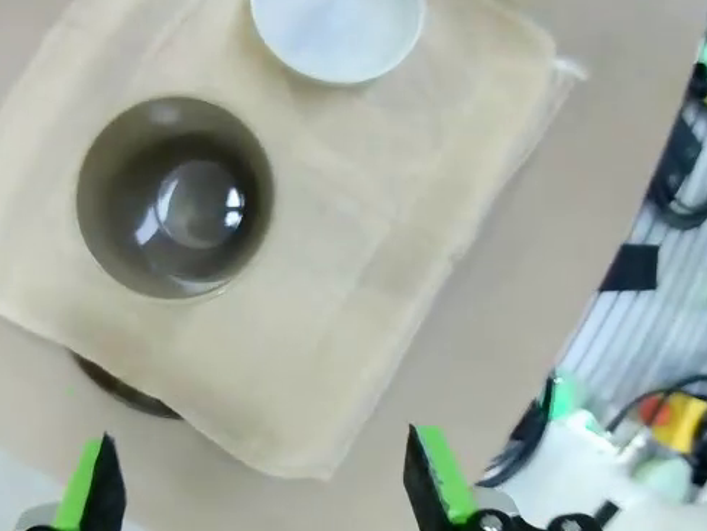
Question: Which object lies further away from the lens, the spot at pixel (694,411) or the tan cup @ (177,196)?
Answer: The spot at pixel (694,411)

